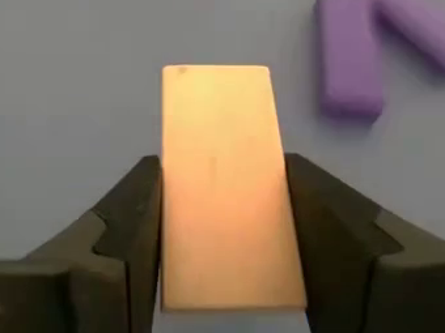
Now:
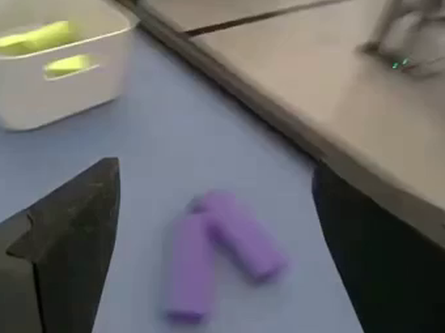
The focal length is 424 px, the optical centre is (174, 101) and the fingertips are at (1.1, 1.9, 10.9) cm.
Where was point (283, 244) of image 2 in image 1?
out of view
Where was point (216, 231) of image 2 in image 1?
[383, 14]
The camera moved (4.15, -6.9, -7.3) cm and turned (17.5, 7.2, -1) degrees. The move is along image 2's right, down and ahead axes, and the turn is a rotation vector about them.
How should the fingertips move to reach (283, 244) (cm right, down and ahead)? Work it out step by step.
Same point in image 1: out of view, so can't triangulate
Estimated depth ~ 31.1 cm
Right of the camera = (x - centre x) * depth / focal length = (283 - 174) * 31.1 / 424 = 8.0 cm
Down from the camera = (y - centre y) * depth / focal length = (244 - 101) * 31.1 / 424 = 10.5 cm
Offset = (right, down, depth) - fingertips = (8.0, 10.5, 31.1) - (1.1, 1.9, 10.9) = (6.9, 8.6, 20.2) cm
Is that point where the fingertips would close? no
